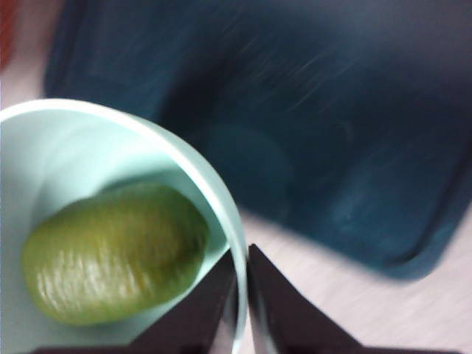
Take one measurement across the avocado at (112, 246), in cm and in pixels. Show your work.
True size ≈ 4.6 cm
Edges: (92, 196), (139, 312)
Apparent size = √((139 - 92)² + (312 - 196)²) = 125 px
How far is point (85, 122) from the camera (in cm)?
13.0
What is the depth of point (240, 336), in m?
0.099
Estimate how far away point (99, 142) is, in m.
0.140
